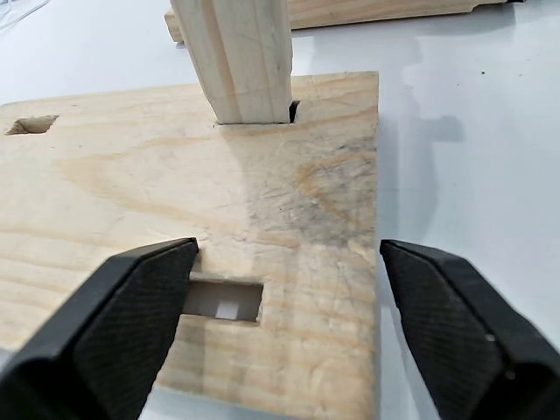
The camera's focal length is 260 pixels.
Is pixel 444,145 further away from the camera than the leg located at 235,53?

Yes.

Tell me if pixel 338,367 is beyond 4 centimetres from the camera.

Yes.

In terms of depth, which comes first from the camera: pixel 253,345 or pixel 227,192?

Pixel 253,345.

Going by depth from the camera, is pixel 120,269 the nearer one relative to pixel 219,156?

Yes.

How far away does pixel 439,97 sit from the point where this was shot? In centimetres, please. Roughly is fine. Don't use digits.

Fifteen centimetres.

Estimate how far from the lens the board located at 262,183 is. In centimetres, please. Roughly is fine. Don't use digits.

Eleven centimetres.

